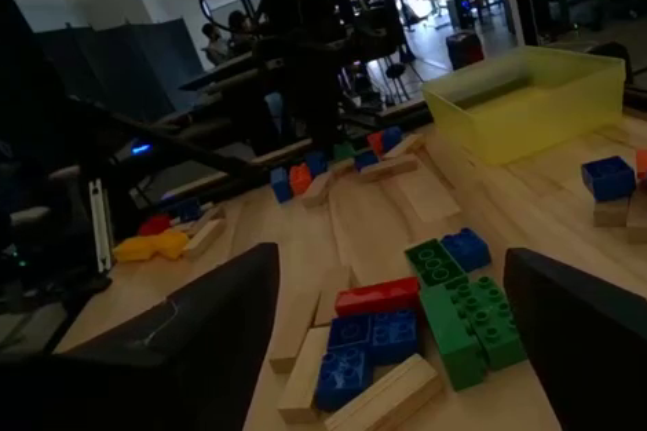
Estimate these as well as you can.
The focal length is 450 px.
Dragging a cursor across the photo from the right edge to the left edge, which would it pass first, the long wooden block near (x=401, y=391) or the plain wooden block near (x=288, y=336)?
The long wooden block.
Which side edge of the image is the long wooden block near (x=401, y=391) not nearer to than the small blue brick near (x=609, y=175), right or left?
Right.
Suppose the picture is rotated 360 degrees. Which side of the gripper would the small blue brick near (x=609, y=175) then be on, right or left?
Right.
